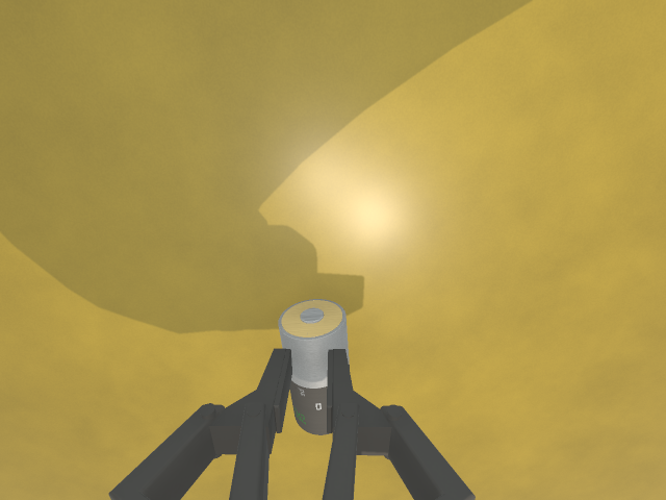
What is the depth value of the battery at [309, 356]?
A) 7.5cm
B) 11.9cm
B
Depth estimate for the point at [645, 315], please.
A) 15.8cm
B) 32.8cm
C) 22.7cm
D) 47.2cm
A
Depth to the point at [5, 477], please.
A) 19.2cm
B) 9.4cm
A
How far is the point at [645, 315] away from the point at [316, 84]?
A) 22.2cm
B) 33.8cm
A
does the point at [383, 257] exceed 30cm in distance from the camera
A) No
B) Yes
A
If I'm looking through this camera, how far away is the point at [332, 122]?
A) 3.4cm
B) 11.5cm
C) 7.7cm
D) 5.1cm
B
